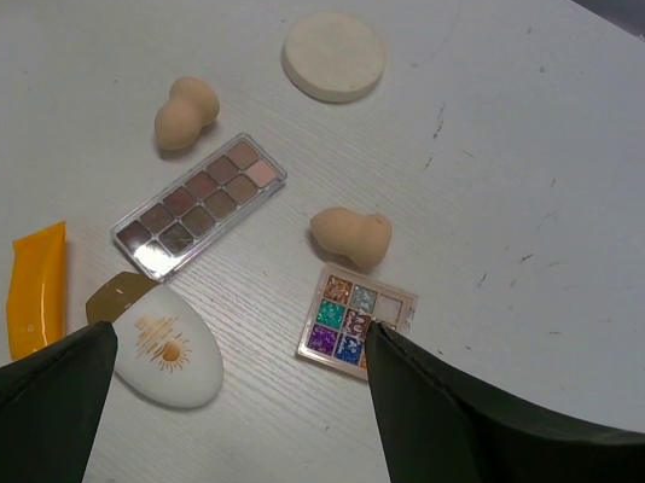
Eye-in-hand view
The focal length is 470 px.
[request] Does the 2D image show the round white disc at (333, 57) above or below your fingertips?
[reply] Above
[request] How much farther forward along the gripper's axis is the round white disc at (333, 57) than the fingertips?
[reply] 31.6 centimetres
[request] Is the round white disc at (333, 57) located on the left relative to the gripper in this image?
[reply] Nope
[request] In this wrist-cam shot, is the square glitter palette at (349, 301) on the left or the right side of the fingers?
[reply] Right
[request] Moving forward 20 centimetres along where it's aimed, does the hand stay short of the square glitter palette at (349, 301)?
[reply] Nope
